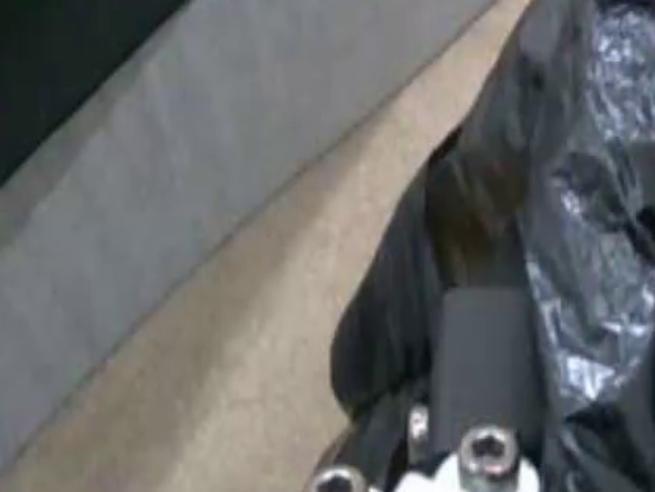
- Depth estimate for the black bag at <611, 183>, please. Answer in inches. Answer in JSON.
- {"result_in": 4}
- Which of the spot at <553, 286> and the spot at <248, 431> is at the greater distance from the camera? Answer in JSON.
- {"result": "spot at <248, 431>"}
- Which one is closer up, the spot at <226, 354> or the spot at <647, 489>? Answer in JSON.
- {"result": "spot at <647, 489>"}
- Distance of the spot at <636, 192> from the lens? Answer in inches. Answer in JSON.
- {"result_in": 4}
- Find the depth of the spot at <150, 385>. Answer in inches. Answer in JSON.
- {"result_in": 24}
